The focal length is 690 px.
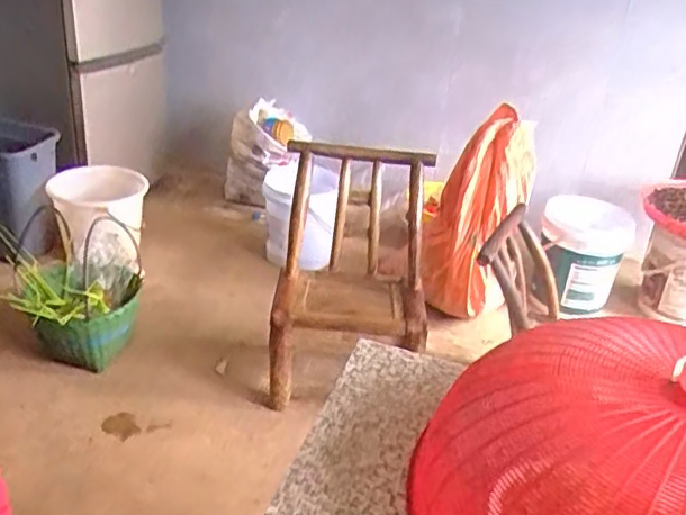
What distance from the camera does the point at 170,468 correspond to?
1.604 meters

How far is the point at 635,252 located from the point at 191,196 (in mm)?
1614

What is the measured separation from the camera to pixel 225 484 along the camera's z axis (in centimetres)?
154.1

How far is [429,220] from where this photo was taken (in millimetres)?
2520

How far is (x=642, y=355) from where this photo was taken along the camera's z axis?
78.7cm

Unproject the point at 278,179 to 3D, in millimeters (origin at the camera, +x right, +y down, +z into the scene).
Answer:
(-222, -268, 2353)

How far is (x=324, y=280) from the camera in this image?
1.752m

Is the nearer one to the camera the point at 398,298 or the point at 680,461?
the point at 680,461

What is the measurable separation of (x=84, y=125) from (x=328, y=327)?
3.711ft

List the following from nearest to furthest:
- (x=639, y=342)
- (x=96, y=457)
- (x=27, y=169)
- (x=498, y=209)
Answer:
1. (x=639, y=342)
2. (x=96, y=457)
3. (x=498, y=209)
4. (x=27, y=169)

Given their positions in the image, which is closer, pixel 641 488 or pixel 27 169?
pixel 641 488

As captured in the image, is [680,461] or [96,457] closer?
[680,461]

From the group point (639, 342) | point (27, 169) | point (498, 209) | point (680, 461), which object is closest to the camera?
point (680, 461)

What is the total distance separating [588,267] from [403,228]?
602 mm

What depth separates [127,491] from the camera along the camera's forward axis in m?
1.556

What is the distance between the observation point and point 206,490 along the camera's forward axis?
152.7 centimetres

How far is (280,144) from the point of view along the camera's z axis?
7.622ft

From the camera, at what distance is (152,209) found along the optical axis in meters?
2.596

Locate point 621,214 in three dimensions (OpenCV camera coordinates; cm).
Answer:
(90.7, -14.1, 223.7)

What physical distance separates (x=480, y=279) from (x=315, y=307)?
1.776 ft

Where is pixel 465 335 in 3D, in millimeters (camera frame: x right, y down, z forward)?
(368, 236, 2071)

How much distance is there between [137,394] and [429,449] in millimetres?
1204

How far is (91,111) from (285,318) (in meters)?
1.046
